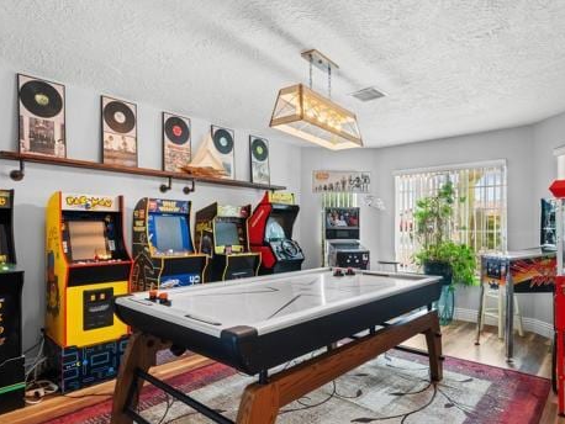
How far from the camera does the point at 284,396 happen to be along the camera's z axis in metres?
1.71

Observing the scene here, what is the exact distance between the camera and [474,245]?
530 centimetres

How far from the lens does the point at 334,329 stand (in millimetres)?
1924

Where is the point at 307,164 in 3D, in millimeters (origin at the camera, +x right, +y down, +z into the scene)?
(412, -753, 6117)

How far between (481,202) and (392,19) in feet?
12.1

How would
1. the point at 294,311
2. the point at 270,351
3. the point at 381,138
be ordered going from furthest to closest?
the point at 381,138
the point at 294,311
the point at 270,351

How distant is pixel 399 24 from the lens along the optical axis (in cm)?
248

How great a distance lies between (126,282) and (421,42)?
302cm

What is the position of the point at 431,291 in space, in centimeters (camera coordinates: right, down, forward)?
(115, 62, 287)

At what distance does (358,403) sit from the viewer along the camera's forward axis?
269 centimetres

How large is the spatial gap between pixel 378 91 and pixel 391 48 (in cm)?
87

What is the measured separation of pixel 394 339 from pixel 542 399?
1.30 meters

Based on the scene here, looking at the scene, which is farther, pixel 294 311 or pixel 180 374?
pixel 180 374

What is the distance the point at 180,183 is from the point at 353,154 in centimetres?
298

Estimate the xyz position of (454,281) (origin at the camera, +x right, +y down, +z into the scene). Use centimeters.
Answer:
(233, 95, 504)

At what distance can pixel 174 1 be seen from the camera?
2304 mm

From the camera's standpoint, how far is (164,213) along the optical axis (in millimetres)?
3915

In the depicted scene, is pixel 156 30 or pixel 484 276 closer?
pixel 156 30

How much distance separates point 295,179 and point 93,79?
10.6 ft

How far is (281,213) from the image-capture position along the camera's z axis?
4.96 metres

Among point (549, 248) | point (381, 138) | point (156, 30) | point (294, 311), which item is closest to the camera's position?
point (294, 311)

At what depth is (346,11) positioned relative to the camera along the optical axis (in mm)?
2357
